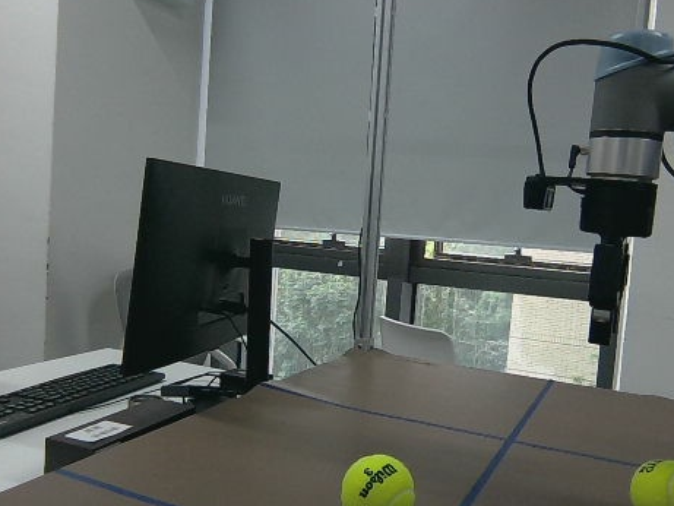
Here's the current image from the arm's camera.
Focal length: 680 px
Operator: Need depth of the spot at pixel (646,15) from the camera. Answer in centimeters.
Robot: 222.1 cm
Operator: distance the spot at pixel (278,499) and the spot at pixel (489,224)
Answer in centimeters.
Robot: 193.5 cm
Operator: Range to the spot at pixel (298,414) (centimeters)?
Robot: 95.4 cm
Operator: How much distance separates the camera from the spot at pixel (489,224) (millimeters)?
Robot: 2480 mm
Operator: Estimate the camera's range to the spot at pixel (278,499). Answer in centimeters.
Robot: 68.0 cm
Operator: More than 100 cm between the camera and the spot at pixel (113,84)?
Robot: yes
